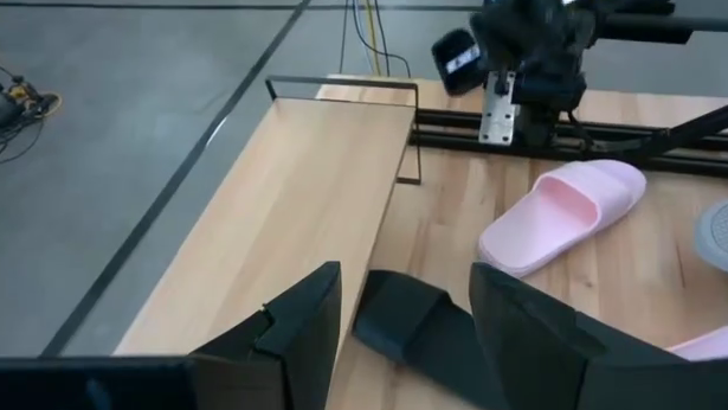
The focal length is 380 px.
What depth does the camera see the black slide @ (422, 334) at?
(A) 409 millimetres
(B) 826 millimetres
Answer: (A) 409 millimetres
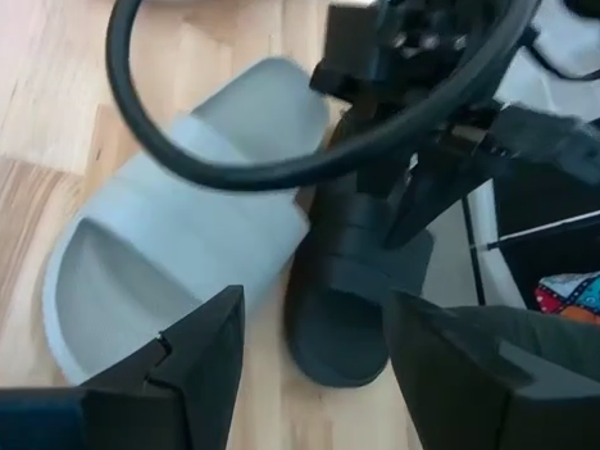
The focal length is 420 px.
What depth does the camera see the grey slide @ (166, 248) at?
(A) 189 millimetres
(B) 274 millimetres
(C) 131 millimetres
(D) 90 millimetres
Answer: (A) 189 millimetres
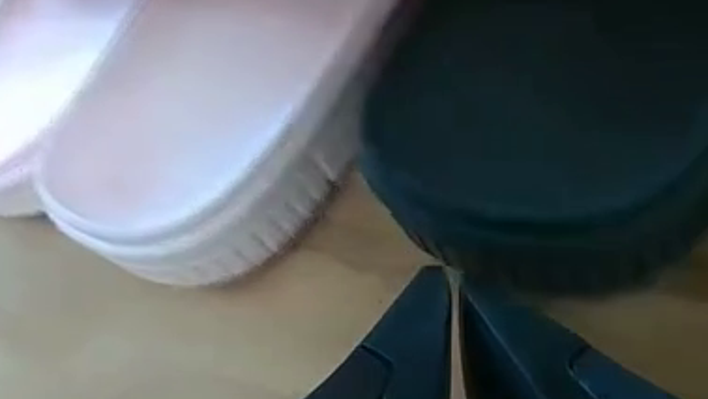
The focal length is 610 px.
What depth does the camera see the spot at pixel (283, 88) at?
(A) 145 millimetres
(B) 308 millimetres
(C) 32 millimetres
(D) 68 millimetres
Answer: (A) 145 millimetres
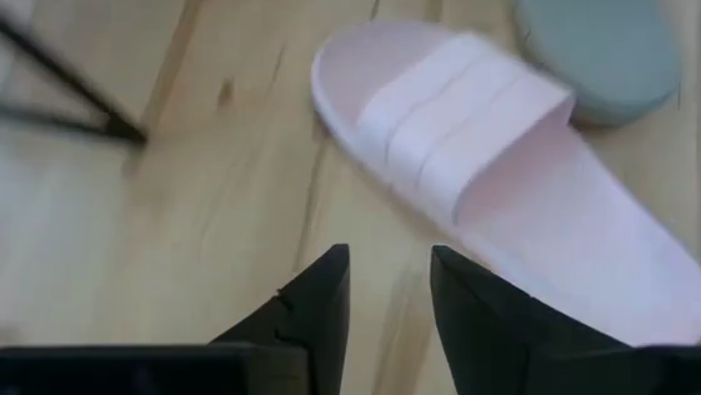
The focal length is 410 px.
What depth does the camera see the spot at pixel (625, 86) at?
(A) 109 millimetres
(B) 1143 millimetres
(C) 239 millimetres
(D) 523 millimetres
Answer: (C) 239 millimetres
